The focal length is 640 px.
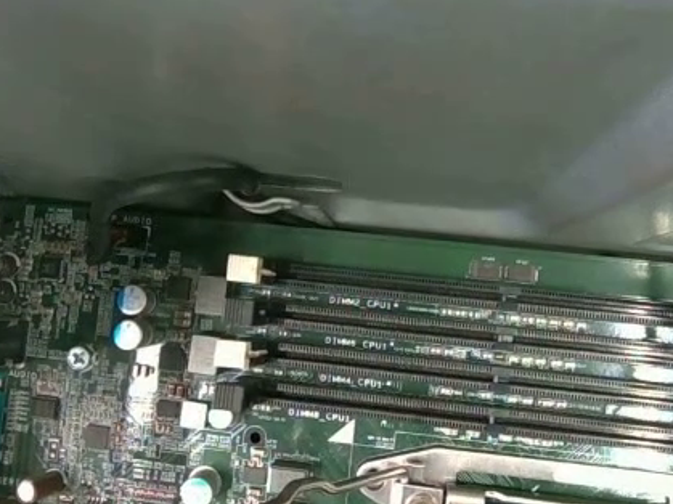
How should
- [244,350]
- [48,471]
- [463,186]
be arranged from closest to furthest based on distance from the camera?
[463,186]
[244,350]
[48,471]

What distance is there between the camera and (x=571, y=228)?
0.136 metres

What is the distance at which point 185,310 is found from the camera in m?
0.166

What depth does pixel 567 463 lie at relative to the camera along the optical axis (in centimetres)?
15.6

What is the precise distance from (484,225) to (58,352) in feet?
0.376

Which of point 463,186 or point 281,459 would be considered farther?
point 281,459

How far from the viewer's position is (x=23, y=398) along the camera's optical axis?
168 mm

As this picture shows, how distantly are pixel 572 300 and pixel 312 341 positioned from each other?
0.217ft

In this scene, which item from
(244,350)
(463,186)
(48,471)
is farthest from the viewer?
(48,471)

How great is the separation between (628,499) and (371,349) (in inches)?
2.90

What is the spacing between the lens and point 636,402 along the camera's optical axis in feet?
0.508

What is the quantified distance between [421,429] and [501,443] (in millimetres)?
20

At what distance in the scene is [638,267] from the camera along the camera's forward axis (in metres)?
0.157

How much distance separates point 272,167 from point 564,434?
100 millimetres

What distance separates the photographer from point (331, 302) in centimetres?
16.2

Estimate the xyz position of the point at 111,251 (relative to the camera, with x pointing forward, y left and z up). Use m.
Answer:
(0.168, 0.059, 0.000)

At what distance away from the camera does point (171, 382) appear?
165mm

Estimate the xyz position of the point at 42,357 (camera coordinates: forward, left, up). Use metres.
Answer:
(0.168, 0.078, -0.028)

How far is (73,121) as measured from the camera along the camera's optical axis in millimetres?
94

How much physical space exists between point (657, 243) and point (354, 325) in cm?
7.4

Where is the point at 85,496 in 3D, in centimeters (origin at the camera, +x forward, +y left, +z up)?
(16.5, 6.6, -6.5)

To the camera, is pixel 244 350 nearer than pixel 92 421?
Yes
